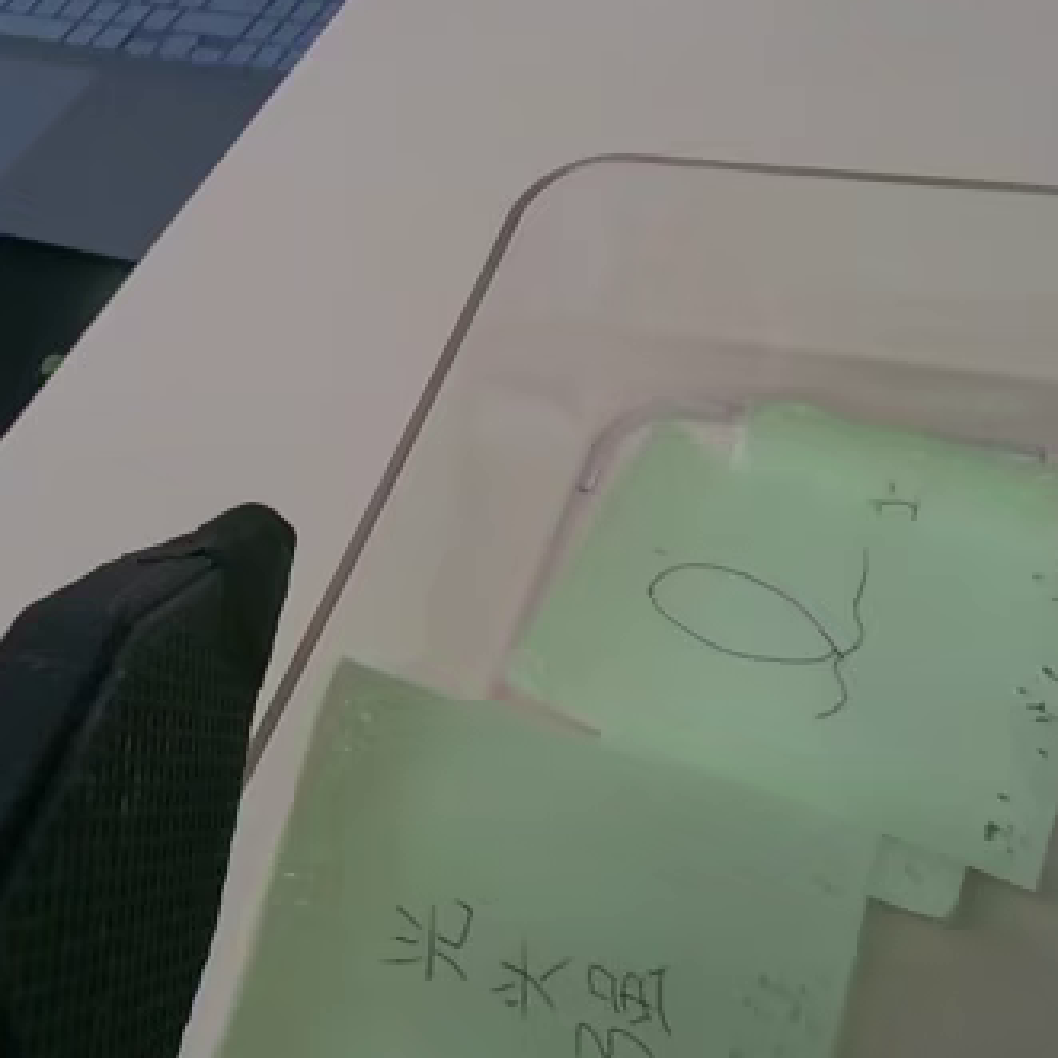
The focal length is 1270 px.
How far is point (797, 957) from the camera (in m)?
0.153
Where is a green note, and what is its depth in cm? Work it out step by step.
Position in the image: (535, 960)
Edge pixels: (275, 885), (839, 1027)
Apparent size = √((839 - 275)² + (1027 - 885)²) = 582 px
Real size ≈ 7.3 cm
Distance from the camera = focal length × real size / apparent size = 1270 × 7.3 / 582 = 15.9 cm
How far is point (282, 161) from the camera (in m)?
0.281
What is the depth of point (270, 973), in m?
0.157
